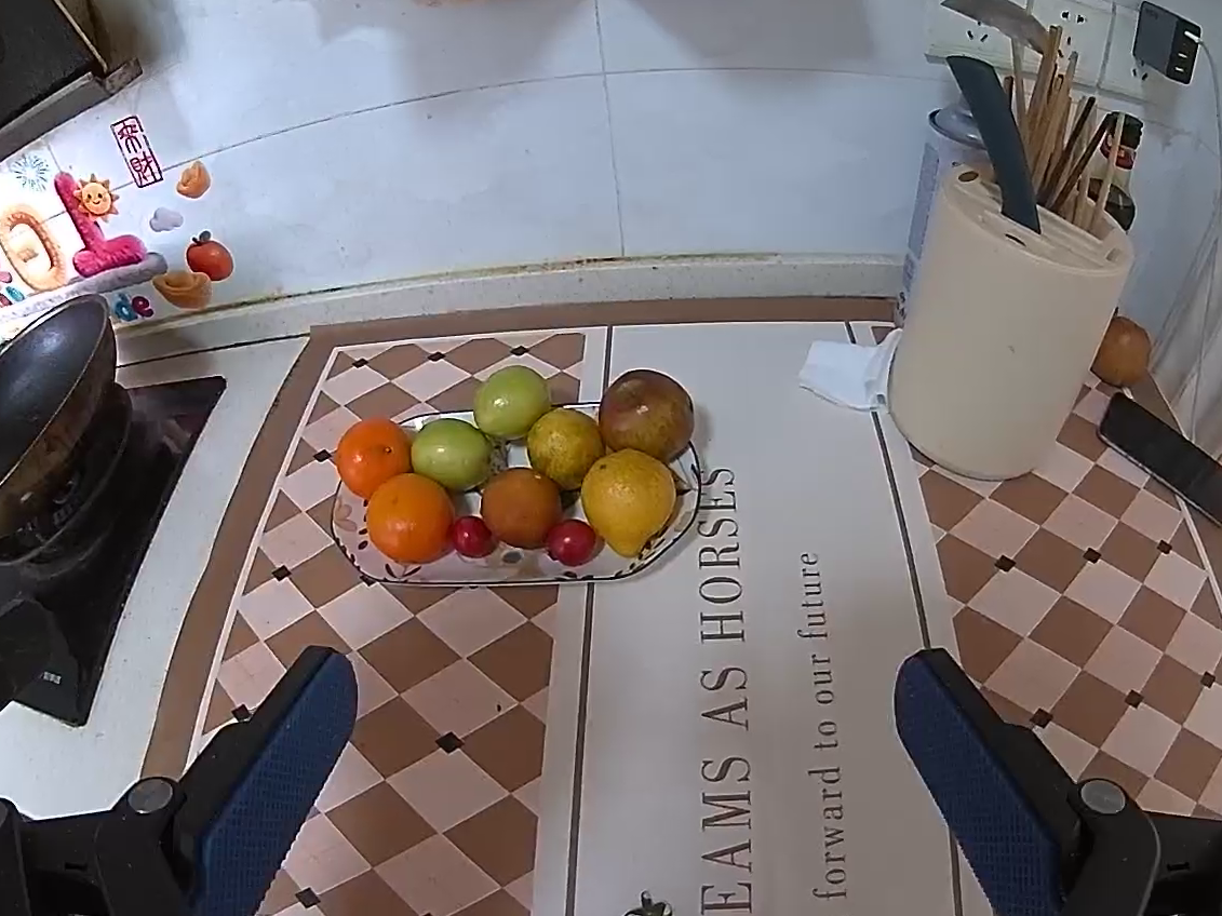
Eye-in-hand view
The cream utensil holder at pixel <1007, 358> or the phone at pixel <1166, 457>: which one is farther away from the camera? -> the phone
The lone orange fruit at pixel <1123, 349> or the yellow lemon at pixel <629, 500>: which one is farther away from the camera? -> the lone orange fruit
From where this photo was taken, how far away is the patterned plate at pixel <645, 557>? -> roughly 43.4 centimetres
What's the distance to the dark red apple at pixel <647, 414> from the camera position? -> roughly 44.3 centimetres
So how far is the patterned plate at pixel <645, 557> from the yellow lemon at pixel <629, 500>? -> roughly 4.2 centimetres
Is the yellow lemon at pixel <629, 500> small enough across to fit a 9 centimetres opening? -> yep
